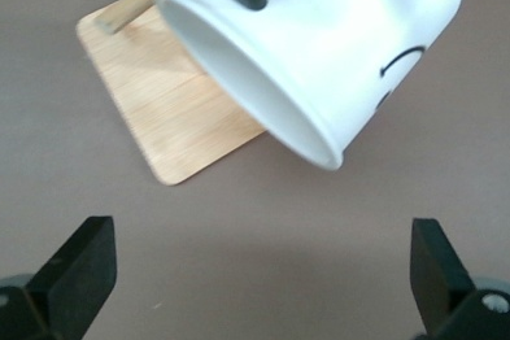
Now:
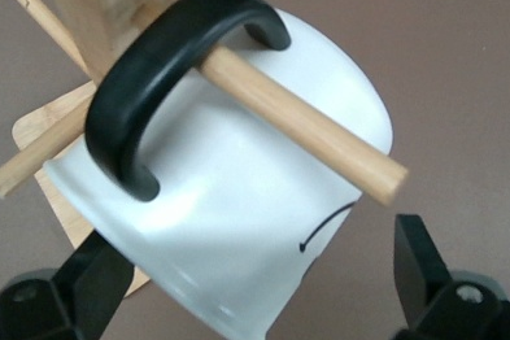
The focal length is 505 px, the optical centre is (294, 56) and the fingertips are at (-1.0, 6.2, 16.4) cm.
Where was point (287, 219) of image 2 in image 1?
[374, 41]
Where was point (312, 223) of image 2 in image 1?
[393, 51]
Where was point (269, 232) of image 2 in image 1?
[358, 49]
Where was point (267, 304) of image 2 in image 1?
[354, 114]
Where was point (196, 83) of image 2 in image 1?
out of view
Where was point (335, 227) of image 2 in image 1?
[408, 68]
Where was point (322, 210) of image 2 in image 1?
[401, 41]
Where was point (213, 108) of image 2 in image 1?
out of view
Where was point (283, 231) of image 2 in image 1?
[370, 51]
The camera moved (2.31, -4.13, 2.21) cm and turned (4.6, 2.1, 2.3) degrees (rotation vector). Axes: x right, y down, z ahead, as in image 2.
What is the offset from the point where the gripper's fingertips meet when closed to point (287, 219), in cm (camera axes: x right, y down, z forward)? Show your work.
In image 1: (374, 41)
Lens distortion: small
Without the rotation = (374, 41) rotated by (-4.6, -2.1, -2.3) degrees = (355, 79)
Shift in y = 79 - 219 = -140 px
Pixels from centre = 79 - 56 = 23 px
Depth = (focal length × move down - pixels from centre × move ahead) / shift = (505 × (-4.13) - 23 × 2.21) / (-140) = (-2085.65 - 50.83) / (-140) = -2136.48 / (-140) = 15.3 cm
Right of the camera = (x - centre x) × depth / focal length = (287 - 294) × 15.3 / 505 = -0.2 cm
Down from the camera = (y - centre y) × depth / focal length = (219 - 56) × 15.3 / 505 = 4.9 cm
From the fingertips = (right, down, depth) - fingertips = (-0.2, 4.9, 15.3) - (-1.0, 6.2, 16.4) = (0.8, -1.3, -1.1) cm
Between the fingers? maybe
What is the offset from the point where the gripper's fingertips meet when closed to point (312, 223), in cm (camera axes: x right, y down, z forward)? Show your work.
In image 1: (393, 51)
Lens distortion: small
Without the rotation = (393, 51) rotated by (-4.6, -2.1, -2.3) degrees = (375, 88)
Shift in y = 88 - 223 = -135 px
Pixels from centre = 88 - 56 = 32 px
Depth = (focal length × move down - pixels from centre × move ahead) / shift = (505 × (-4.13) - 32 × 2.21) / (-135) = (-2085.65 - 70.72) / (-135) = -2156.37 / (-135) = 16.0 cm
Right of the camera = (x - centre x) × depth / focal length = (312 - 294) × 16.0 / 505 = 0.6 cm
Down from the camera = (y - centre y) × depth / focal length = (223 - 56) × 16.0 / 505 = 5.3 cm
From the fingertips = (right, down, depth) - fingertips = (0.6, 5.3, 16.0) - (-1.0, 6.2, 16.4) = (1.6, -0.9, -0.4) cm
Between the fingers? yes
